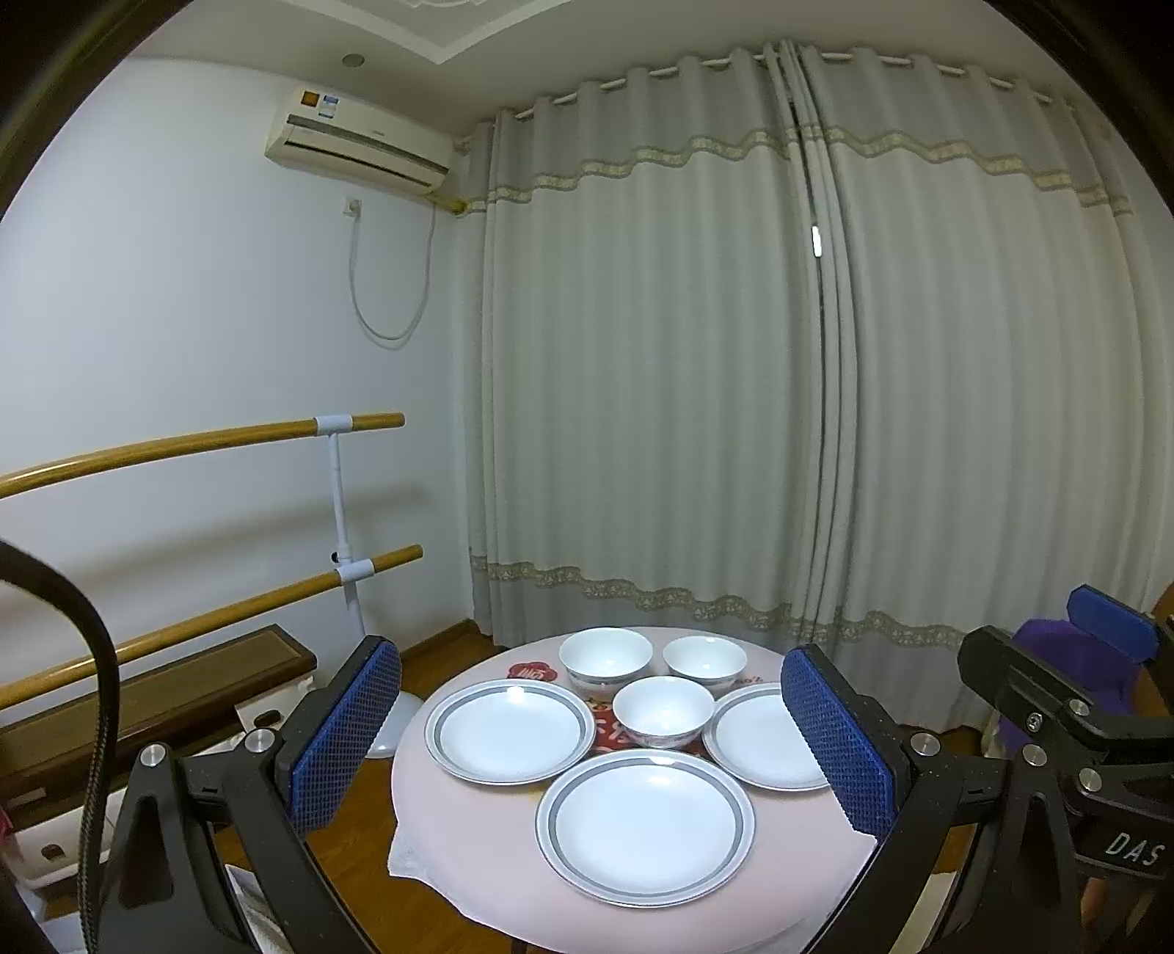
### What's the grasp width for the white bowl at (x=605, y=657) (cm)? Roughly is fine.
12 cm

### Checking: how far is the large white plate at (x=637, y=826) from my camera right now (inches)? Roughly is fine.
13 in

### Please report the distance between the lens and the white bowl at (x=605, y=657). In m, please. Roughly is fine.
0.60 m

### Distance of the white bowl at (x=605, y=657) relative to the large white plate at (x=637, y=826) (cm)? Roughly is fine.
27 cm

